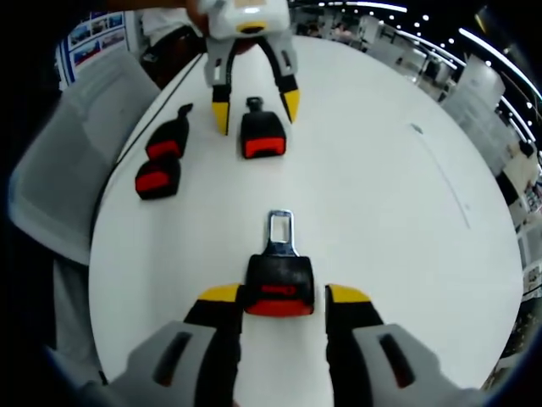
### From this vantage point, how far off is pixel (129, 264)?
I'd say 0.13 m.

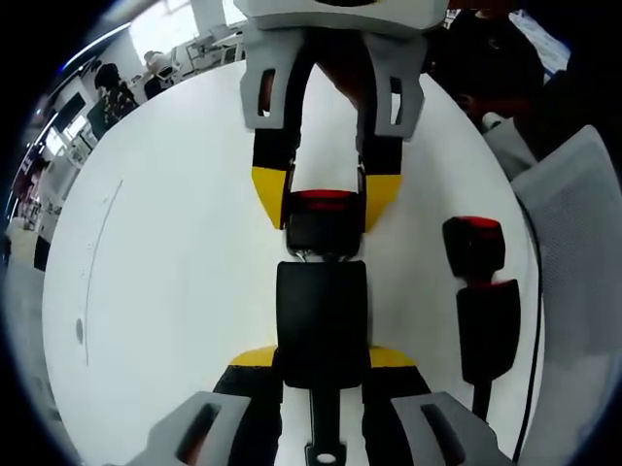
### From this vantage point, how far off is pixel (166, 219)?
I'd say 0.16 m.

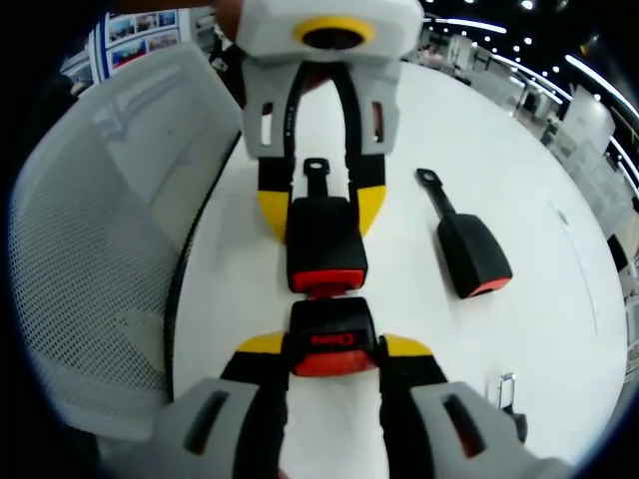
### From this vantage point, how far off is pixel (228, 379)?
I'd say 0.06 m.

